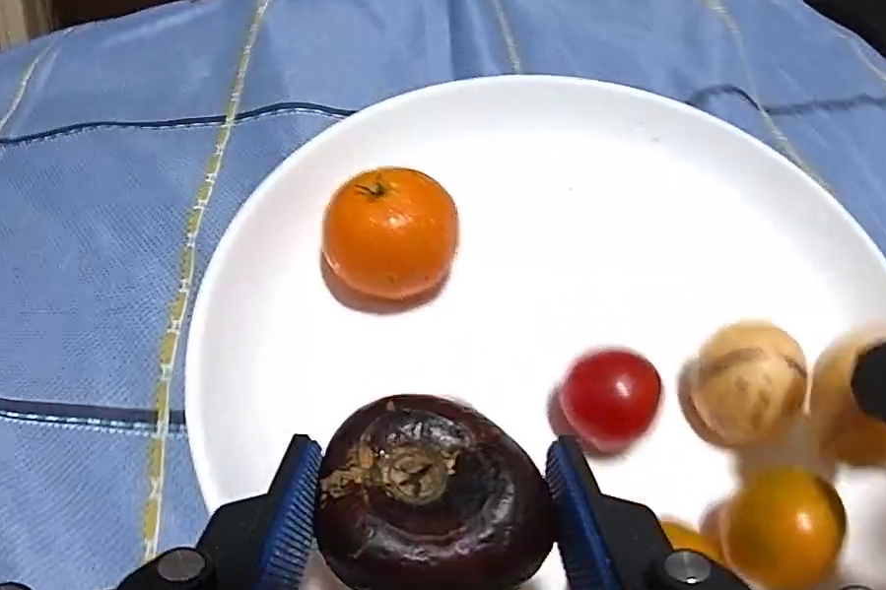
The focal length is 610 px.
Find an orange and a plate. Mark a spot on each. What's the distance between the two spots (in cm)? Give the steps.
Orange: pixel (388, 237), depth ≈ 18.6 cm
Plate: pixel (618, 216), depth ≈ 23.9 cm
Difference in the image plane ≈ 9.1 cm
Depth difference = 23.9 − 18.6 = 5.3 cm
Total distance = √(difference in the image plane² + depth difference²) = √(9.1² + 5.3²) = 10.5 cm
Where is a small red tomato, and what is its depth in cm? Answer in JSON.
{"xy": [613, 389], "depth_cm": 16.4}
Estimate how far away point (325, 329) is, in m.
0.199
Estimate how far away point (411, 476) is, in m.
0.105
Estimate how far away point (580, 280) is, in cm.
22.1
